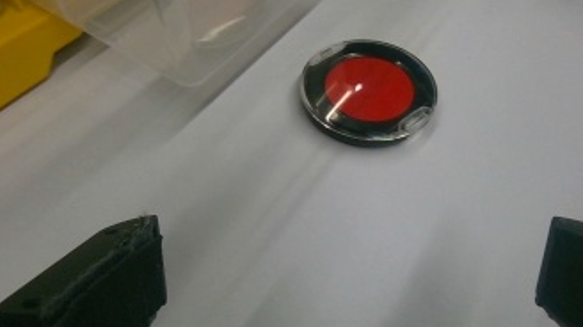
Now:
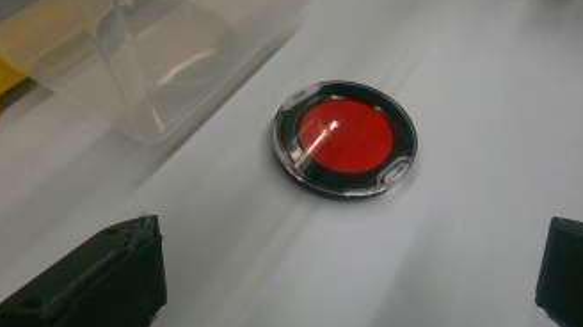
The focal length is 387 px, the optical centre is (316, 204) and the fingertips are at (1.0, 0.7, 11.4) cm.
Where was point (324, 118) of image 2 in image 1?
[348, 73]
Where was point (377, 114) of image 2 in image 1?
[398, 69]
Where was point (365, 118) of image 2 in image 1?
[387, 72]
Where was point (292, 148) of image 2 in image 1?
[318, 99]
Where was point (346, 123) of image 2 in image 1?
[370, 77]
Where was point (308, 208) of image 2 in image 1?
[332, 154]
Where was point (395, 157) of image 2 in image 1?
[416, 107]
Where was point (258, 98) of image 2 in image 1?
[287, 57]
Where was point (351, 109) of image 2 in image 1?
[374, 65]
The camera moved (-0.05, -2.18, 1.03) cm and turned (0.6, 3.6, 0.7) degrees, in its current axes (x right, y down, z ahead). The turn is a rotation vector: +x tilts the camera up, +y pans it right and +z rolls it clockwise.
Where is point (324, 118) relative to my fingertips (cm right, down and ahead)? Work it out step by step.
In image 1: (348, 73)
Lens distortion: small
Without the rotation = (348, 73) rotated by (-0.6, -3.6, -0.7) degrees = (322, 78)
Shift in y = 78 − 118 = -40 px
Pixels from centre = 78 − 204 = -126 px
Depth = (focal length × move down − pixels from centre × move ahead) ÷ shift = (387 × (-2.18) − (-126) × 1.03) ÷ (-40) = (-843.66 − (-129.78)) ÷ (-40) = -713.88 ÷ (-40) = 17.8 cm
Right of the camera = (x − centre x) × depth ÷ focal length = (324 − 316) × 17.8 ÷ 387 = 0.4 cm
Down from the camera = (y − centre y) × depth ÷ focal length = (118 − 204) × 17.8 ÷ 387 = -4.0 cm
From the fingertips = (right, down, depth) − fingertips = (0.4, -4.0, 17.8) − (1.0, 0.7, 11.4) = (-0.6, -4.7, 6.4) cm
Between the fingers? no
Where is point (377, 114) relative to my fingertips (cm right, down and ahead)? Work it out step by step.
In image 1: (398, 69)
Lens distortion: small
Without the rotation = (398, 69) rotated by (-0.6, -3.6, -0.7) degrees = (371, 74)
Shift in y = 74 − 114 = -40 px
Pixels from centre = 74 − 204 = -130 px
Depth = (focal length × move down − pixels from centre × move ahead) ÷ shift = (387 × (-2.18) − (-130) × 1.03) ÷ (-40) = (-843.66 − (-133.9)) ÷ (-40) = -709.76 ÷ (-40) = 17.7 cm
Right of the camera = (x − centre x) × depth ÷ focal length = (377 − 316) × 17.7 ÷ 387 = 2.8 cm
Down from the camera = (y − centre y) × depth ÷ focal length = (114 − 204) × 17.7 ÷ 387 = -4.1 cm
From the fingertips = (right, down, depth) − fingertips = (2.8, -4.1, 17.7) − (1.0, 0.7, 11.4) = (1.8, -4.8, 6.3) cm
Between the fingers? no
